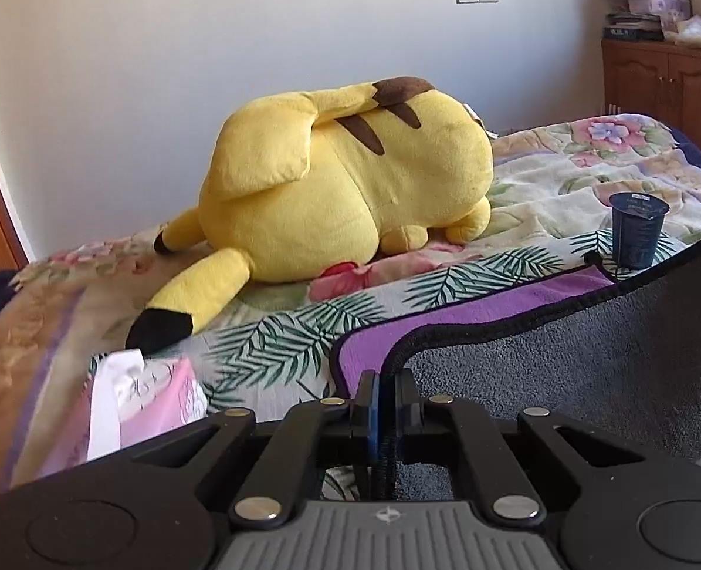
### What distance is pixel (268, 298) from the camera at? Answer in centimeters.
I'd estimate 48.4cm.

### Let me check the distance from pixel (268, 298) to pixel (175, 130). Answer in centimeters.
It comes to 115.5cm.

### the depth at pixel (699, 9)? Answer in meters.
Pixel (699, 9) sits about 0.998m away.

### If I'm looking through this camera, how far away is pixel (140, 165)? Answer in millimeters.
1388mm.

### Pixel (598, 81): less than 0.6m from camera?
no

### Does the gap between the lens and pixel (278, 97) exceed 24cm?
yes

